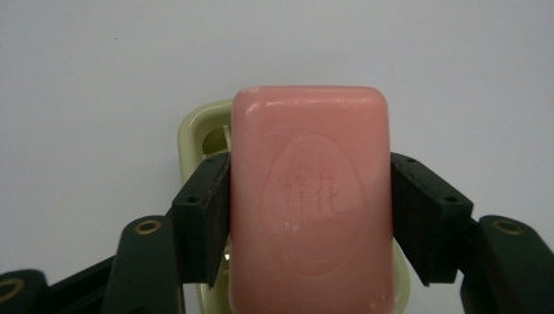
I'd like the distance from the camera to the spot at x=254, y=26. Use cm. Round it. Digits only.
22
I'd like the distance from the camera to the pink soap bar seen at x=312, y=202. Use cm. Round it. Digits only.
8
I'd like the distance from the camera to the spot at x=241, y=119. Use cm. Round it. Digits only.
9
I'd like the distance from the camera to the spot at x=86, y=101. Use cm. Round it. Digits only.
19
